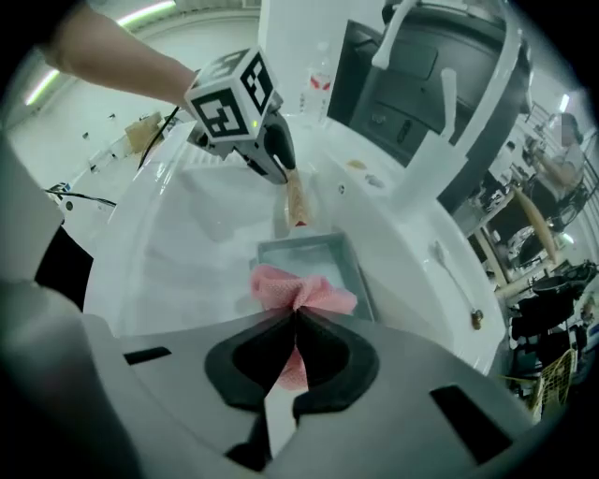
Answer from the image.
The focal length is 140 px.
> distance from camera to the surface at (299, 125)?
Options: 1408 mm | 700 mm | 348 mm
348 mm
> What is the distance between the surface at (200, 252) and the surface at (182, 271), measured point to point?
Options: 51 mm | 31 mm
51 mm
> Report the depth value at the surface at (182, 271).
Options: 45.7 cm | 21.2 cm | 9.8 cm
21.2 cm
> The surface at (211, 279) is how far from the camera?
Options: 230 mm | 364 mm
230 mm
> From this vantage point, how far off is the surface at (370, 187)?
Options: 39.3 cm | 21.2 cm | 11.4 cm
21.2 cm
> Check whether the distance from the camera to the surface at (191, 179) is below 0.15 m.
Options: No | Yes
No
